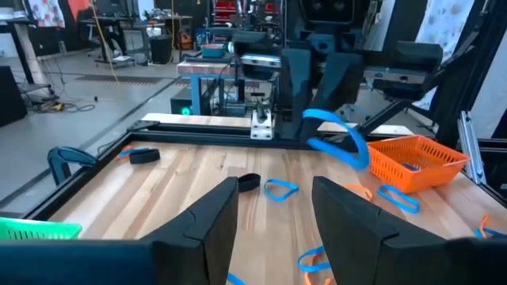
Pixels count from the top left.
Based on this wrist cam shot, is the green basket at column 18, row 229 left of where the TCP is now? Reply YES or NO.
YES
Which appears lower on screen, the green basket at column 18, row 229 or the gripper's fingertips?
the green basket at column 18, row 229
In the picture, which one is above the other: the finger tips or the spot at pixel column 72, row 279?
the finger tips
